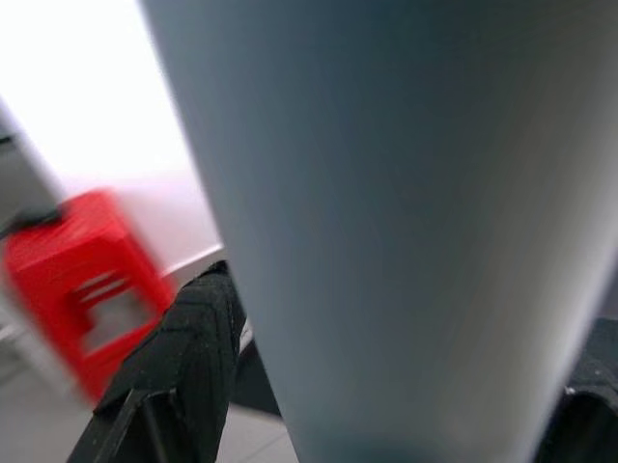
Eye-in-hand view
Input: Between pixel (x=43, y=276) and pixel (x=581, y=123), which is further from where the shot was taken?
[A] pixel (x=43, y=276)
[B] pixel (x=581, y=123)
Output: [A] pixel (x=43, y=276)
Input: In this picture, how far from the camera is pixel (x=317, y=59)?
[A] 43 millimetres
[B] 11 millimetres
[C] 22 millimetres
Output: [A] 43 millimetres
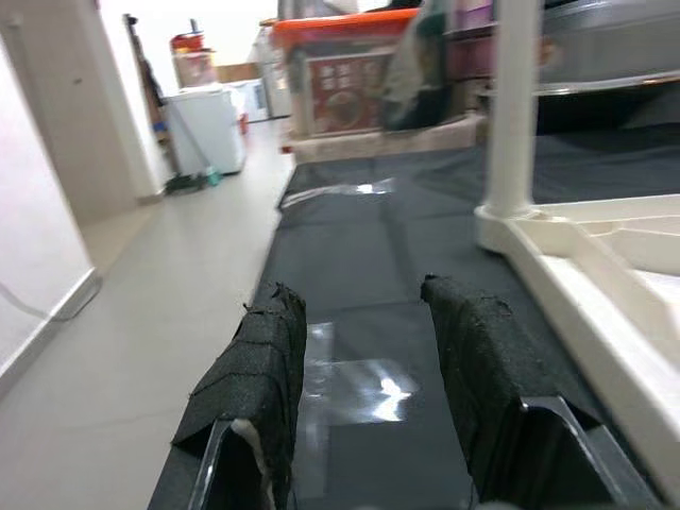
Input: Between pixel (x=453, y=402) and pixel (x=417, y=104), which is further from where the shot was taken?
[A] pixel (x=453, y=402)
[B] pixel (x=417, y=104)
Output: [B] pixel (x=417, y=104)
Input: In this picture, how far from the camera is pixel (x=529, y=124)?
[A] 188 millimetres
[B] 406 millimetres
Output: [B] 406 millimetres
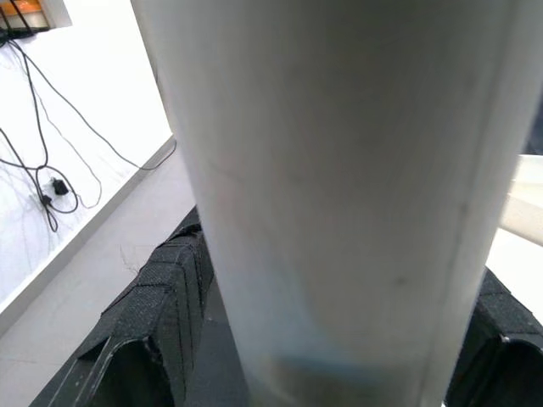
Input: Between pixel (x=250, y=352) and pixel (x=232, y=22), which is further from where the shot was taken?
[A] pixel (x=250, y=352)
[B] pixel (x=232, y=22)
Output: [A] pixel (x=250, y=352)
Input: In this picture, how far from the camera is the leg at (x=338, y=194)?
[A] 52 millimetres
[B] 92 millimetres
Output: [A] 52 millimetres
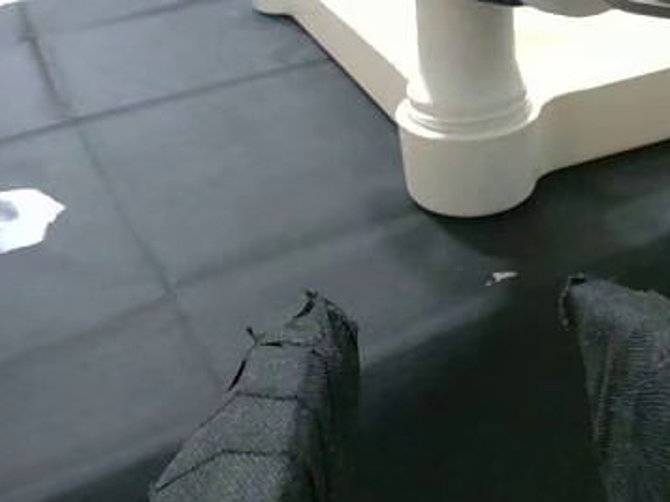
Input: In this picture, how far from the camera is the socket collar at (x=465, y=145)?
[A] 135 millimetres
[B] 282 millimetres
Output: [B] 282 millimetres
